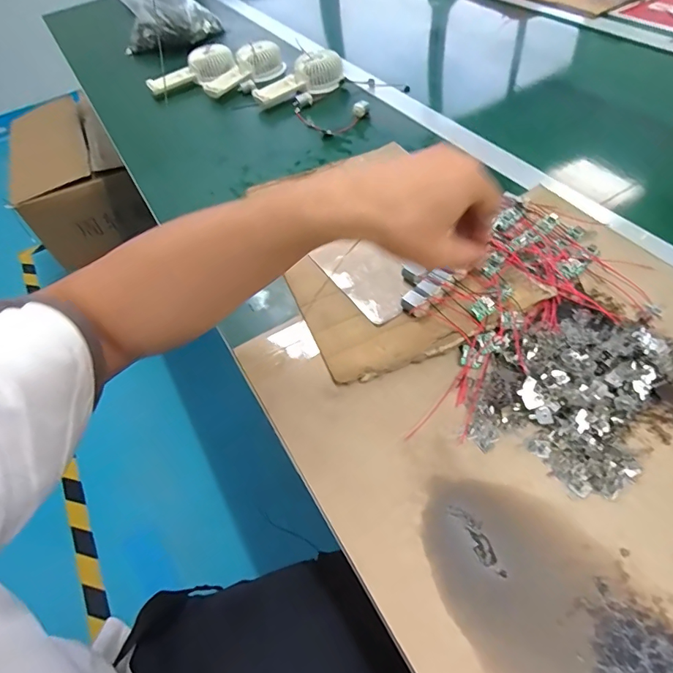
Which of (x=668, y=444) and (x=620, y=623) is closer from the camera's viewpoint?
(x=620, y=623)

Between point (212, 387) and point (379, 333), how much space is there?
74.8cm

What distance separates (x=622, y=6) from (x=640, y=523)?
38.93 inches

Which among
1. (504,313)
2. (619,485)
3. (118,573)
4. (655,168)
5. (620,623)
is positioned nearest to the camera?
(620,623)

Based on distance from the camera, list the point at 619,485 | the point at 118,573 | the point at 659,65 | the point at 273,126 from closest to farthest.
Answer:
the point at 619,485, the point at 273,126, the point at 118,573, the point at 659,65

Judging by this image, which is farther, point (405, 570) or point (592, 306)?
point (592, 306)

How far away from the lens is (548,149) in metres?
1.436

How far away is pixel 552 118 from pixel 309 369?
139.4 cm

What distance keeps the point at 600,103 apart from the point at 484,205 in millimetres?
1355

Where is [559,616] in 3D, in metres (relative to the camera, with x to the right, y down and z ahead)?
(0.139, 0.174, 0.283)

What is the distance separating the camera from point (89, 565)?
1.092 meters

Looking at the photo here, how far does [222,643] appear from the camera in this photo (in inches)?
16.13

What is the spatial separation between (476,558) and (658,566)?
11.4 centimetres

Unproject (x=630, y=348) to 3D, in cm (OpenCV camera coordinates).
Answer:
(23.9, 0.9, 35.9)

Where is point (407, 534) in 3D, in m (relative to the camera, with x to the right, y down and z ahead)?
(0.051, 0.141, 0.323)

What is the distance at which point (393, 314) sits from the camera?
43.8 cm

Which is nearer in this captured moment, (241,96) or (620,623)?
(620,623)

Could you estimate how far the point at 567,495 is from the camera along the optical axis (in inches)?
12.76

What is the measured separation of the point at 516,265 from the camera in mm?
429

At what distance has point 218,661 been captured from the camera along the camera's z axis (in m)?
0.399

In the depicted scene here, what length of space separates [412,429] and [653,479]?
176mm

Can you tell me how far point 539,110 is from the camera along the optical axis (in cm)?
136.1

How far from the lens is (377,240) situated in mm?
313
